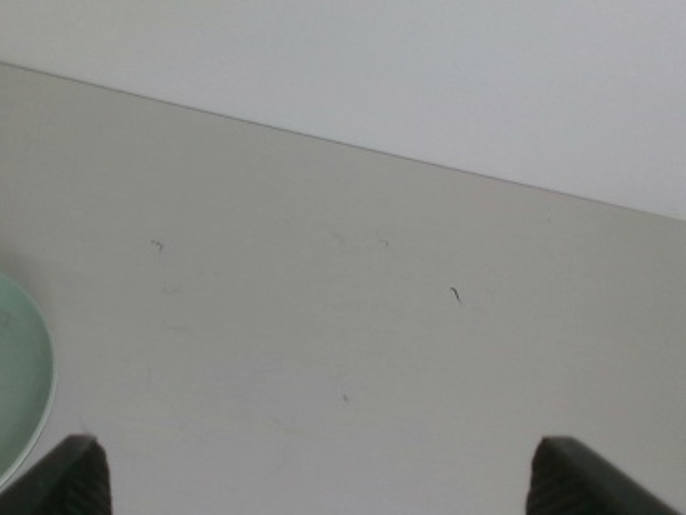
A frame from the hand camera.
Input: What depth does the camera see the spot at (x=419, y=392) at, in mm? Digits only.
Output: 527
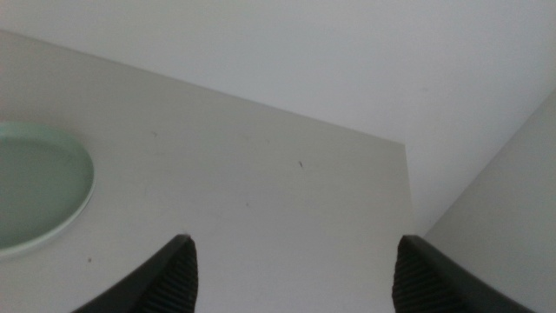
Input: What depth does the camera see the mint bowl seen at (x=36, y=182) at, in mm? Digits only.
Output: 448
